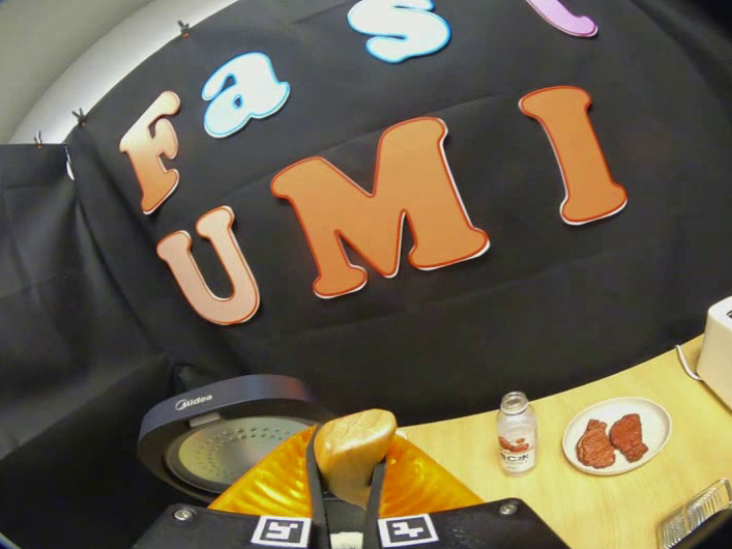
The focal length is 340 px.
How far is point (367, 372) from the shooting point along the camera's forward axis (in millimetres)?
704

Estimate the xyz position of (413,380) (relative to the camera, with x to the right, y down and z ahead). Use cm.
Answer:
(10.6, 26.0, 68.0)

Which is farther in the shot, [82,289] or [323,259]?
[82,289]

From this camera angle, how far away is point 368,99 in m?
0.539

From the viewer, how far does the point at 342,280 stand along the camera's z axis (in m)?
0.647

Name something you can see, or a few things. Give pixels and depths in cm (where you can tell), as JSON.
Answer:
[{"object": "open rice cooker", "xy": [224, 433], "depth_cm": 25.0}, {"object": "wooden spoon", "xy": [353, 449], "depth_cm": 10.0}, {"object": "worktop", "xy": [607, 511]}]

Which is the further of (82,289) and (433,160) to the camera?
(82,289)

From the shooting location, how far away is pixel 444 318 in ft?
2.054

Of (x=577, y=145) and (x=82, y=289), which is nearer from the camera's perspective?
(x=577, y=145)

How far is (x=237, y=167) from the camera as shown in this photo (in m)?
0.639

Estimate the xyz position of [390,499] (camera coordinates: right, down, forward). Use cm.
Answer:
(0.9, 7.7, 7.8)

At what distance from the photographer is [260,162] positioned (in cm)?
62.3

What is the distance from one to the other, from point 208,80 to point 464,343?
2.942ft

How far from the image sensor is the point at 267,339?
75.1cm

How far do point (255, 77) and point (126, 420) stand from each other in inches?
40.89

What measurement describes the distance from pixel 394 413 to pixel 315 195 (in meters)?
0.581

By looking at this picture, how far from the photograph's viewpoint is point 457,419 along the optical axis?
0.683 metres

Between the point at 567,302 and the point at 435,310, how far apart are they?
0.884ft
